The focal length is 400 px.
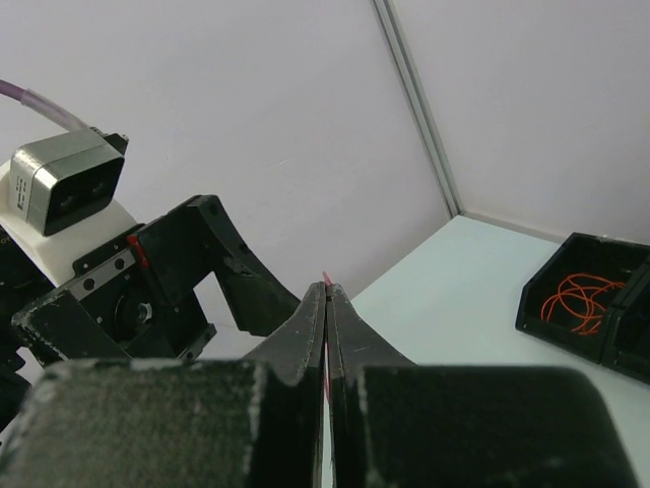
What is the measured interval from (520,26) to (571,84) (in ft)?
0.37

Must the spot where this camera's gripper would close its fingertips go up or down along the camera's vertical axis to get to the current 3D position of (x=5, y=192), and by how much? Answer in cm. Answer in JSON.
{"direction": "up", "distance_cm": 4.3}

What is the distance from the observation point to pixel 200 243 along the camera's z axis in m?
0.26

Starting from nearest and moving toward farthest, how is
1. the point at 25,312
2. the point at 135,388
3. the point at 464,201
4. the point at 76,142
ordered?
the point at 135,388 < the point at 25,312 < the point at 76,142 < the point at 464,201

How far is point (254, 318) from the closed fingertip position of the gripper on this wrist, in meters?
0.14

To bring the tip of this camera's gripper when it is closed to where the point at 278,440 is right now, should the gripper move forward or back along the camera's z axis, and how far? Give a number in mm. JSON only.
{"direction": "back", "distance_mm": 103}

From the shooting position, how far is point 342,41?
29.55 inches

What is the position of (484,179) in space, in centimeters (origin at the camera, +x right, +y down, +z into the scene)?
(33.3, -14.4, 85.0)

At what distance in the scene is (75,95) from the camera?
0.59 metres

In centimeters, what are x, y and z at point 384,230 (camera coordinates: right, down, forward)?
(12.7, -3.8, 92.2)

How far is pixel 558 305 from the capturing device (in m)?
0.62

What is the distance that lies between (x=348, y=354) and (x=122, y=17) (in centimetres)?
69.8

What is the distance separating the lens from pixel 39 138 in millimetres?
584

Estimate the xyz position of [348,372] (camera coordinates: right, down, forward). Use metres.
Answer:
(0.003, 0.022, 0.070)

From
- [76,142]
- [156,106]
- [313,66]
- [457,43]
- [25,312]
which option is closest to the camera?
[25,312]

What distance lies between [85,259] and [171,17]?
560mm

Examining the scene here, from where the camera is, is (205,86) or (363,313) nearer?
(205,86)

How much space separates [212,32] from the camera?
2.123 ft

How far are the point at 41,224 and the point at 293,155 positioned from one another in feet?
2.01

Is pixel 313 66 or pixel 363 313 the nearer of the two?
pixel 313 66

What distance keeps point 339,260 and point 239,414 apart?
0.86 m

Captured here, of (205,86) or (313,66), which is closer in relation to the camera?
(205,86)

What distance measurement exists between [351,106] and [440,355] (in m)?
0.50

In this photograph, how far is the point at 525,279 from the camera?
0.71 meters

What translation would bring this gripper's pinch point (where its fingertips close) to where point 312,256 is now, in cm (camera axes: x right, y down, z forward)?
(-3.6, 0.5, 70.7)

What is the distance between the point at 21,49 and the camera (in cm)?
54.7

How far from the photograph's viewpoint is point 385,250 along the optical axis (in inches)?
37.01
